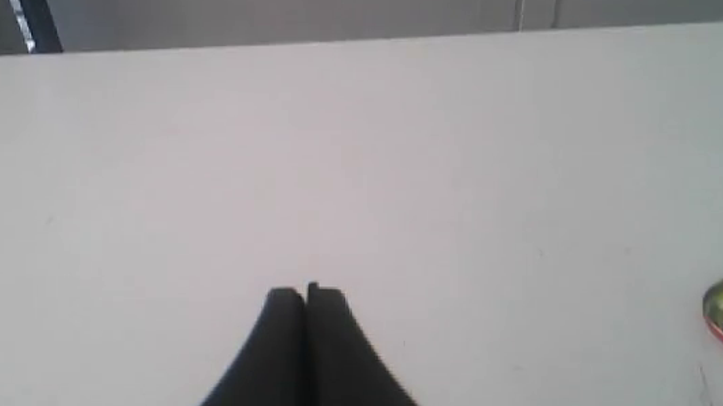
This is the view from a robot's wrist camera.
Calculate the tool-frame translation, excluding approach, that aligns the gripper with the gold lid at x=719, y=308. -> right by 248mm, down by 151mm
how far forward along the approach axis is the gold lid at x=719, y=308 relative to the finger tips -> ~241mm
